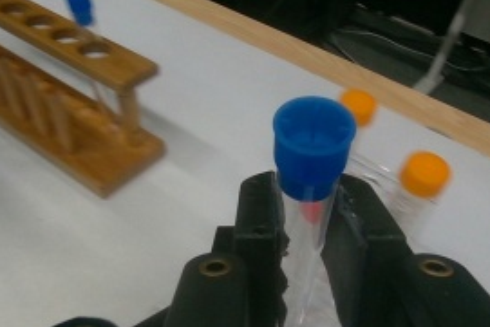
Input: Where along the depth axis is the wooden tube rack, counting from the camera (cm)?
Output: Around 31.6 cm.
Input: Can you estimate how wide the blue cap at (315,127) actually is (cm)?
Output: My estimate is 1.2 cm.
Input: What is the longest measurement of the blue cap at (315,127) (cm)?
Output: My estimate is 1.8 cm.
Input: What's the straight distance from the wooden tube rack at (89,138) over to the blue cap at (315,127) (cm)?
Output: Around 29.2 cm.
